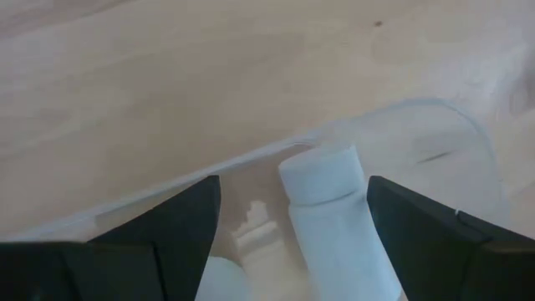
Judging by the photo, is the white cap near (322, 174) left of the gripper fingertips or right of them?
right
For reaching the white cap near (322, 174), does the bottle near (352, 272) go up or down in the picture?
up
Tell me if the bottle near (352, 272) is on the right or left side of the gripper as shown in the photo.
right
